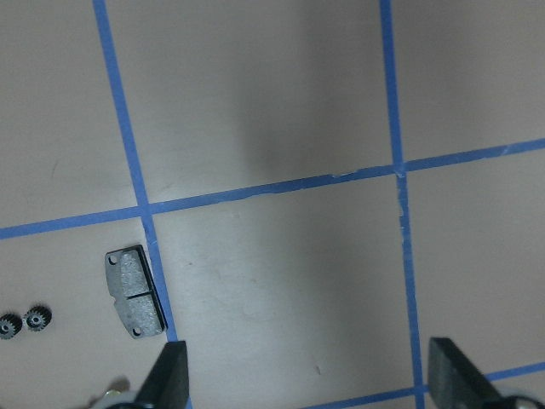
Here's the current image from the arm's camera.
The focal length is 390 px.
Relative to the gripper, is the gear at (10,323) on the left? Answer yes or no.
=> Yes
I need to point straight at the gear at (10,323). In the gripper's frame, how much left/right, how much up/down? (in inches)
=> To center the gear at (10,323) on the tool axis, the gripper moves 10.3 in left and 3.0 in down.
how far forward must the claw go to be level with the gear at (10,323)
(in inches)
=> The remaining forward travel before the fingers are even with the gear at (10,323) is 7.8 in.
